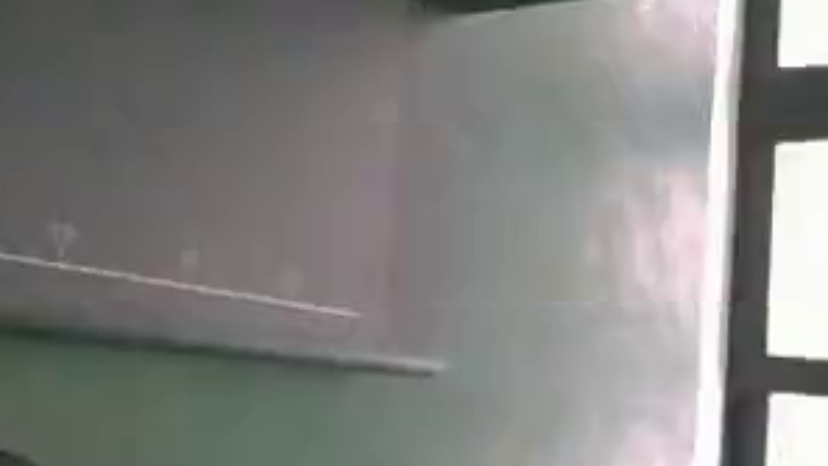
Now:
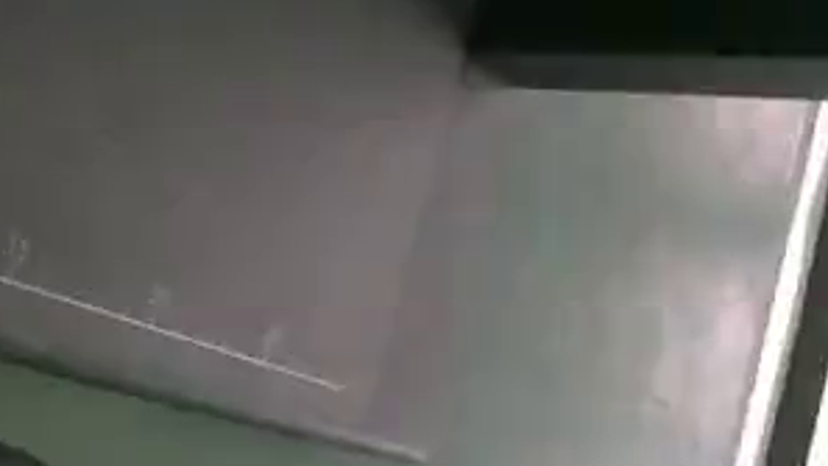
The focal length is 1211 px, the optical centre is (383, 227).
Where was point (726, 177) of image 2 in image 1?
[652, 71]
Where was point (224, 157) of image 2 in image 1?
[218, 122]
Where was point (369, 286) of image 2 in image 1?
[362, 219]
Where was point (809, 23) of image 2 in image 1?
out of view
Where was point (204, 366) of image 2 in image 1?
[235, 315]
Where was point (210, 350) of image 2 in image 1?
[237, 299]
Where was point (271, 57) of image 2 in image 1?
[242, 23]
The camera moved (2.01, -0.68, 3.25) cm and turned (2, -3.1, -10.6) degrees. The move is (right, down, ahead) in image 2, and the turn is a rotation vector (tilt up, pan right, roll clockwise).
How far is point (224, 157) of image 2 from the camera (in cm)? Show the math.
In image 1: (218, 122)
Lens distortion: small
Corrected for the turn = (218, 122) rotated by (-2, 3.1, 10.6) degrees = (302, 142)
Disparity in x = 302 - 224 = 78 px
Pixels from centre = 302 - 383 = -81 px
Depth = (focal length * move right - pixels from centre * move ahead) / disparity = (1211 * 2.01 - (-81) * 3.25) / 78 = (2434.11 - (-263.25)) / 78 = 2697.36 / 78 = 34.6 cm
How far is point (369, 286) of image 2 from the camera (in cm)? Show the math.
In image 1: (362, 219)
Lens distortion: small
Corrected for the turn = (362, 219) rotated by (-2, 3.1, 10.6) degrees = (425, 263)
Disparity in x = 425 - 369 = 56 px
Pixels from centre = 425 - 383 = 42 px
Depth = (focal length * move right - pixels from centre * move ahead) / disparity = (1211 * 2.01 - 42 * 3.25) / 56 = (2434.11 - 136.5) / 56 = 2297.61 / 56 = 41.0 cm
